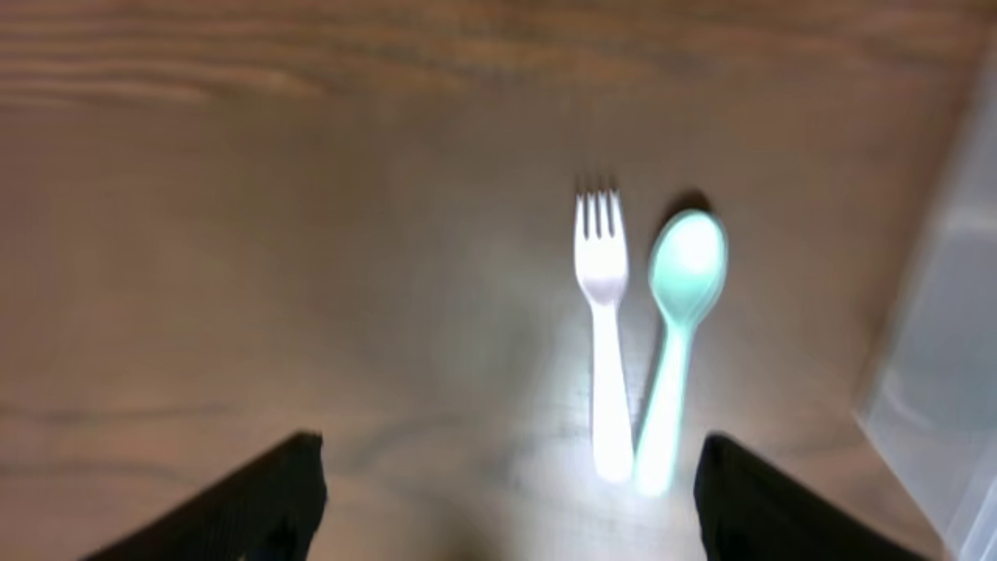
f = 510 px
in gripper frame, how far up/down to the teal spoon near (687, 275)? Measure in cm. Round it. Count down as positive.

3

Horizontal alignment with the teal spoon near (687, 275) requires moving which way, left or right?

right

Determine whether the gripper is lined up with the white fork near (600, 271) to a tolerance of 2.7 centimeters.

No.

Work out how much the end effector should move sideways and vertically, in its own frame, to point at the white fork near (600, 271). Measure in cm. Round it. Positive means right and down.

(5, 4)

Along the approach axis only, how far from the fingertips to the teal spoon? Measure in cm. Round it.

15

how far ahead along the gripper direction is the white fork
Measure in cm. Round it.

16

